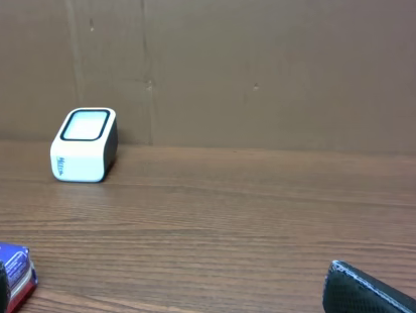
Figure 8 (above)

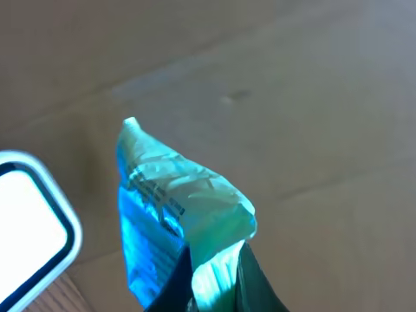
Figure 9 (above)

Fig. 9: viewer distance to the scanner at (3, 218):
0.165 m
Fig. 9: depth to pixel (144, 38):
0.214 m
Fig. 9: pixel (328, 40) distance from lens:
0.197 m
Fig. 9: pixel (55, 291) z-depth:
0.270 m
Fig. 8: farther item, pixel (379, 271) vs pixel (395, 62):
pixel (395, 62)
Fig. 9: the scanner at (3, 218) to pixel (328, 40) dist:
0.238 m
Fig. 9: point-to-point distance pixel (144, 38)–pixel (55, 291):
0.244 m
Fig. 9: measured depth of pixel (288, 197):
0.241 m
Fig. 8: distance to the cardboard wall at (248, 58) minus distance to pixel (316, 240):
0.176 m
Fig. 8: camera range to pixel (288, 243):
0.395 m
